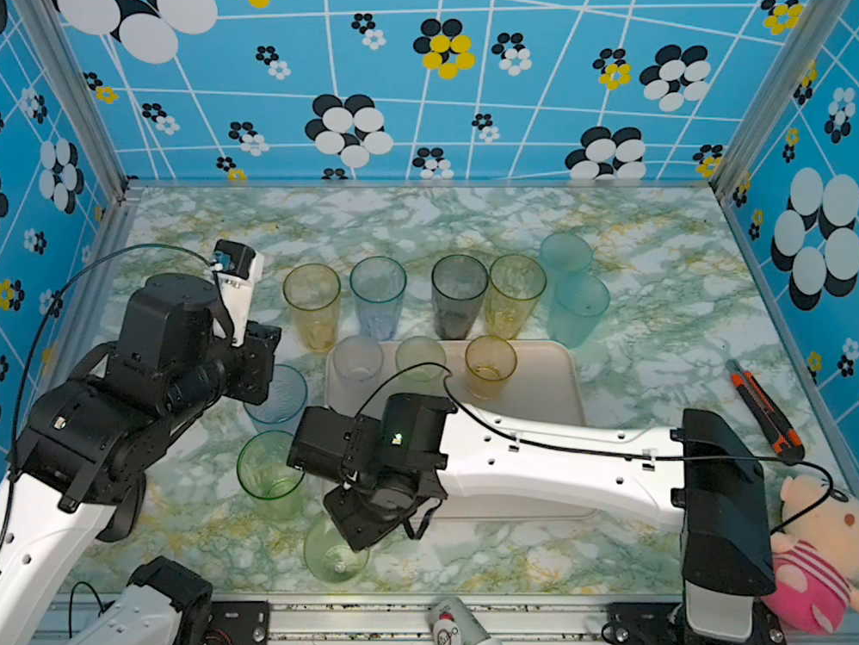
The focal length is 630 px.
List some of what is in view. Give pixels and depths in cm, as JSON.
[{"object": "tall grey glass", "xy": [459, 284], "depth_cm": 97.8}, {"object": "tall blue glass", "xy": [378, 282], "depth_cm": 98.4}]
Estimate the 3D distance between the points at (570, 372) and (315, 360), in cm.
39.3
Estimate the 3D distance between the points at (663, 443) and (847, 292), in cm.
69.0
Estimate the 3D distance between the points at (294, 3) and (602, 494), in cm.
81.6
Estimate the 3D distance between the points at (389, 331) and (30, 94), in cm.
67.2
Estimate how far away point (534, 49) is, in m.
1.055
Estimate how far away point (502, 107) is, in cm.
113.6
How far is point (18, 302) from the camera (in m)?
0.959
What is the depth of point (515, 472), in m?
0.486
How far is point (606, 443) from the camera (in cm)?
47.2
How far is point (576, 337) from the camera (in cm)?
99.8
